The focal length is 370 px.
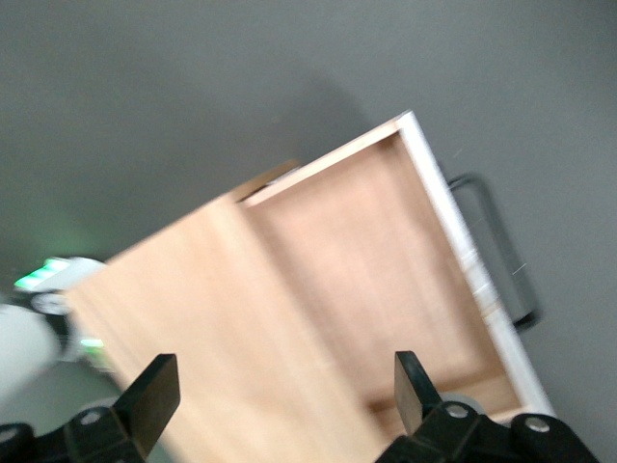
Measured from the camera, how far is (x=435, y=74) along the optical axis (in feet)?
1.42

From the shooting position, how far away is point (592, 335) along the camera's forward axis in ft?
1.60

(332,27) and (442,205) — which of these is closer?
(442,205)

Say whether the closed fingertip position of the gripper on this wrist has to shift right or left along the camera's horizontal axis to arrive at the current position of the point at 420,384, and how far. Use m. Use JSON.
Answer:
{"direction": "right", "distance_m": 0.046}

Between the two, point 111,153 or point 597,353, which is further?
point 111,153

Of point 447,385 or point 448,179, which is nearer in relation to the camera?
point 447,385

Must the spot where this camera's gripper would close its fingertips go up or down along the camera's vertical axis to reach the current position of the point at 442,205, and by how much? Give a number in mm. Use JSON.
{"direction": "up", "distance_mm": 85}

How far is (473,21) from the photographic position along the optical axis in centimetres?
40.7

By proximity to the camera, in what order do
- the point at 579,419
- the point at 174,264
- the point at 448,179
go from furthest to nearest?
the point at 579,419, the point at 448,179, the point at 174,264

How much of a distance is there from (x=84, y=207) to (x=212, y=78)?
0.33 m

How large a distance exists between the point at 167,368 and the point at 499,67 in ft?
1.48

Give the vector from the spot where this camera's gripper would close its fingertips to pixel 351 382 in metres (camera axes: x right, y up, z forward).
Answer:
(0.049, -0.079, 0.195)

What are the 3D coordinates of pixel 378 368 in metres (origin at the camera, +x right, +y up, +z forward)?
(0.076, -0.151, 0.424)

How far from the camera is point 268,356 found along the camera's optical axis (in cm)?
36.8

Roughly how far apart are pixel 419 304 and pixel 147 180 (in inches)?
17.37

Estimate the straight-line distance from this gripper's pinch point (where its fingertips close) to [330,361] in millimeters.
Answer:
197

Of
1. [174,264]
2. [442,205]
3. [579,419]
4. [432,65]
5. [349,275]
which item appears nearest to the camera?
[442,205]

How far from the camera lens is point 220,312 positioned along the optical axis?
365mm

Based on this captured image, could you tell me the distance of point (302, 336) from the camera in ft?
1.15

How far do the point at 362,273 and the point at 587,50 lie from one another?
0.33m

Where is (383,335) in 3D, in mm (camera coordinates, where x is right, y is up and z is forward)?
(78, -109, 408)

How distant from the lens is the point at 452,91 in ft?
1.43

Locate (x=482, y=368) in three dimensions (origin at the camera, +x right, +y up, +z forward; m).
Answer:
(0.181, -0.141, 0.393)

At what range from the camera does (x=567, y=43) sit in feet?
1.29

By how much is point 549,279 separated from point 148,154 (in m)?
0.59

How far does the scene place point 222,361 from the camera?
15.20 inches

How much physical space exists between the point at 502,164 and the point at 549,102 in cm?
8.0
